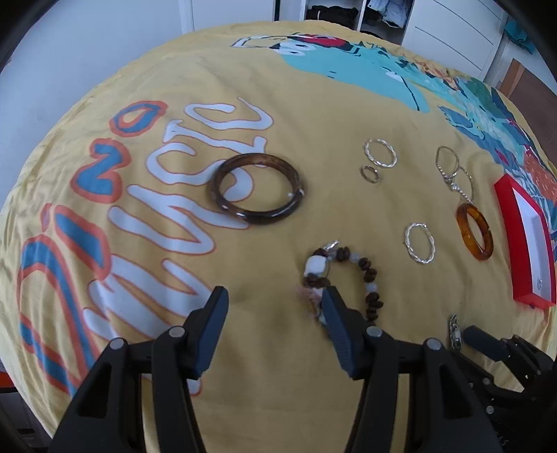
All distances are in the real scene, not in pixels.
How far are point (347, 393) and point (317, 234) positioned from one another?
0.379 feet

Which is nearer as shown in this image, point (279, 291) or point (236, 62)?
point (279, 291)

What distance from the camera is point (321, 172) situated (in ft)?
0.607

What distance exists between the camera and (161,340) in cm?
6.8

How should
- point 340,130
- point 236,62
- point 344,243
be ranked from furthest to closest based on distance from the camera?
point 236,62 > point 340,130 > point 344,243

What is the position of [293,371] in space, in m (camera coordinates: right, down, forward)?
(0.011, 0.083, 0.110)

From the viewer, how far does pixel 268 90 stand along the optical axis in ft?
0.799

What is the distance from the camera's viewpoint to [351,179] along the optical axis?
0.603ft

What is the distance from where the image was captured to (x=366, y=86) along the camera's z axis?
10.97 inches

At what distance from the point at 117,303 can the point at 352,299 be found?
0.161 meters

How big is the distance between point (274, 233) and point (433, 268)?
142 millimetres

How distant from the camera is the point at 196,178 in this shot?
16.7 cm

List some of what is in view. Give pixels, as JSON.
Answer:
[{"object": "dark brown bangle", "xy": [256, 190]}]

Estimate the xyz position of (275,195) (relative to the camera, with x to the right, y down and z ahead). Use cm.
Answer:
(0.0, -3.1, 16.9)

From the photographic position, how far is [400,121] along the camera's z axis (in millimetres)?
237

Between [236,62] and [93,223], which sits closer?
[93,223]

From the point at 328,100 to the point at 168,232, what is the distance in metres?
0.254

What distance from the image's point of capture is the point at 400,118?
24.2 centimetres
